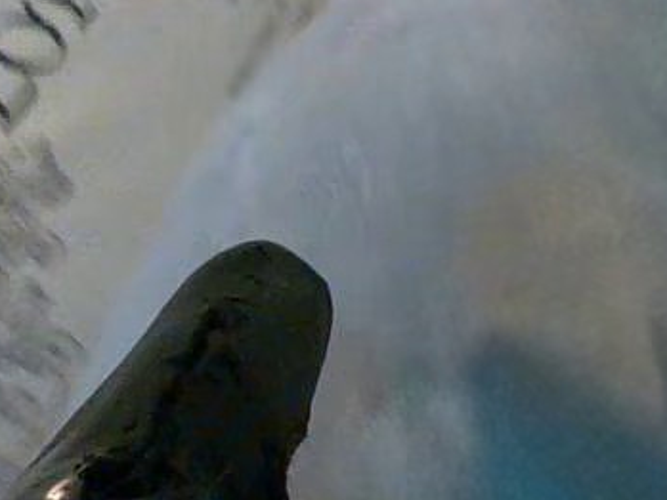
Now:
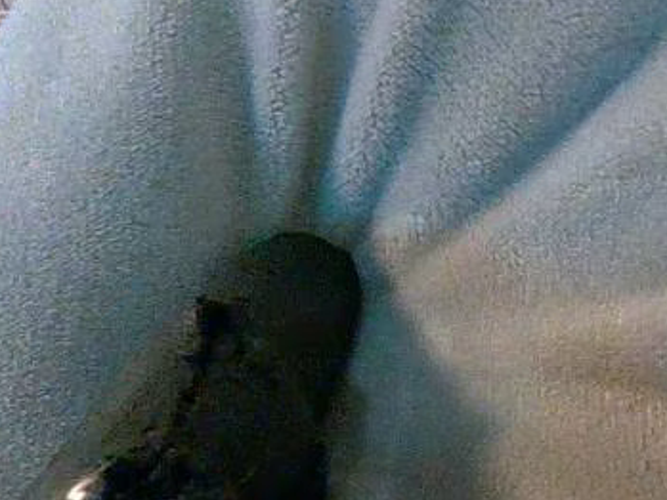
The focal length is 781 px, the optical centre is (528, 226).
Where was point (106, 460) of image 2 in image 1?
on the gripper
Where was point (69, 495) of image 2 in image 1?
on the gripper
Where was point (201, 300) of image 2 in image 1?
on the gripper
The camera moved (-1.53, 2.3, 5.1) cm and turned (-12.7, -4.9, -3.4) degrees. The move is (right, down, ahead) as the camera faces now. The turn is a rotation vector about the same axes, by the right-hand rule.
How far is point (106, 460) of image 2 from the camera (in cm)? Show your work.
Same point in image 1: it moves with the camera, so can't triangulate
Depth by eye ≈ 5.8 cm
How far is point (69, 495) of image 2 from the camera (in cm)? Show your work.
Same point in image 1: it moves with the camera, so can't triangulate
Depth by eye ≈ 5.6 cm
